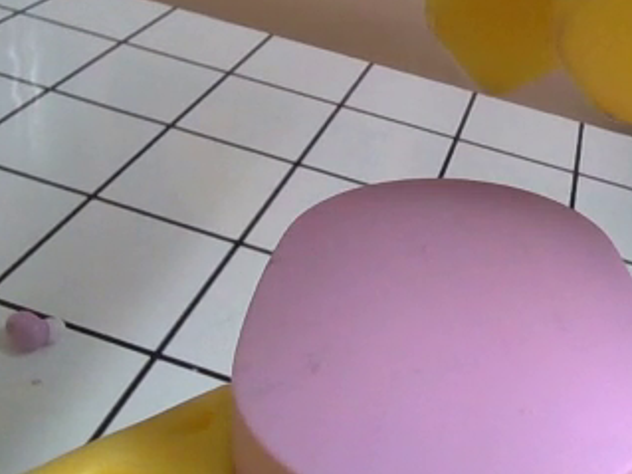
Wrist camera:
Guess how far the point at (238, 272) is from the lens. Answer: 475 mm.
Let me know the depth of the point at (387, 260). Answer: 79 mm.
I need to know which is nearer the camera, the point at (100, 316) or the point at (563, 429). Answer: The point at (563, 429).
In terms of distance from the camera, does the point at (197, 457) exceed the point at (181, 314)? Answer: No.
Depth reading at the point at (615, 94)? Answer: 76 mm.
